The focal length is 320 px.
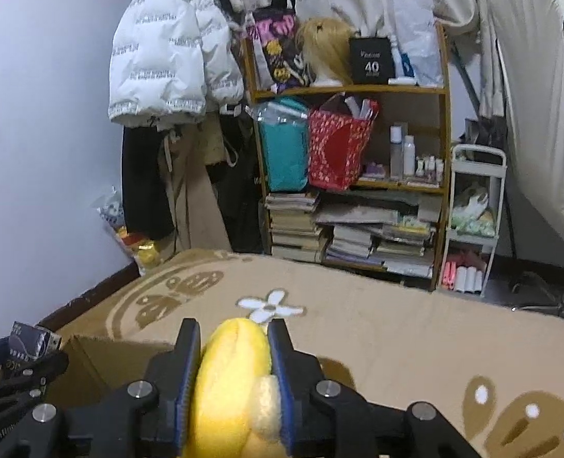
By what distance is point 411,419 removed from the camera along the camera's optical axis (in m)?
0.066

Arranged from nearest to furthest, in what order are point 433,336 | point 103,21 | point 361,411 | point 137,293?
point 361,411 → point 433,336 → point 137,293 → point 103,21

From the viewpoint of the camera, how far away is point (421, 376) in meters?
0.336

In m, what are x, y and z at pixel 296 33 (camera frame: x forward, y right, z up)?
(1.002, 0.079, 0.706)

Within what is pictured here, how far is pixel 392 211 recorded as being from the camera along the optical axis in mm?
1127

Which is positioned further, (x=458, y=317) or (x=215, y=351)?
(x=458, y=317)

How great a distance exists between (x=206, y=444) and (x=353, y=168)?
3.340 feet

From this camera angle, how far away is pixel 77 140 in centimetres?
104.0

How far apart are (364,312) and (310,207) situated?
2.412ft

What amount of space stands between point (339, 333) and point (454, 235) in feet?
2.474

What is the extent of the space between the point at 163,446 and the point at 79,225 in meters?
1.313

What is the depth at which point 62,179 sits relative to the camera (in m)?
1.011

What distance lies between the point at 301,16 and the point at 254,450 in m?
1.322

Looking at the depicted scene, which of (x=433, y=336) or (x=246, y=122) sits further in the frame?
(x=246, y=122)

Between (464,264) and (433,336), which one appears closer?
(433,336)

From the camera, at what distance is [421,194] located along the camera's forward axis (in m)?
1.065

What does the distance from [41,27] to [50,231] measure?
84.5 cm

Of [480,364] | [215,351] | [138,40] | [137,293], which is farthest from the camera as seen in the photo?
[138,40]

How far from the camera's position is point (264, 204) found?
1.215 meters

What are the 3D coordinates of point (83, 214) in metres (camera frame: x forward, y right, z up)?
(1.117, -0.799, 0.069)

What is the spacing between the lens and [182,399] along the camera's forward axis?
72mm

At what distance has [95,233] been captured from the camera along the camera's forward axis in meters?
1.178

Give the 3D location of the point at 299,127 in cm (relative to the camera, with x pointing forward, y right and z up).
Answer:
(102.1, 6.4, 33.4)
